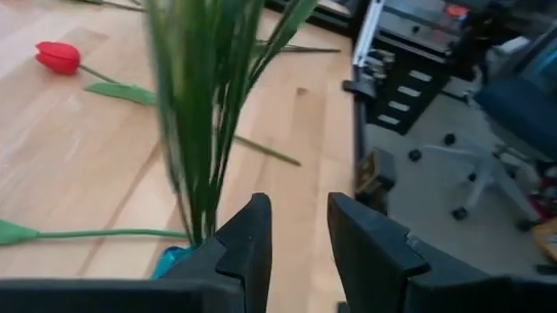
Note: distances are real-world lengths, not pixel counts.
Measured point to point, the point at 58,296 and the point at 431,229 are 180.0 cm apart.
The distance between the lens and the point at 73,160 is 31.7 cm.
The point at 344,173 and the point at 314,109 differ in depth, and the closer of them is the point at 344,173.
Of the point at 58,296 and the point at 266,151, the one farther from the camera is the point at 266,151.
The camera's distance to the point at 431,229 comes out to 163.0 cm.
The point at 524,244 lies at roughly 176.8 cm from the camera.
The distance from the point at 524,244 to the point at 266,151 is 194.1 cm.
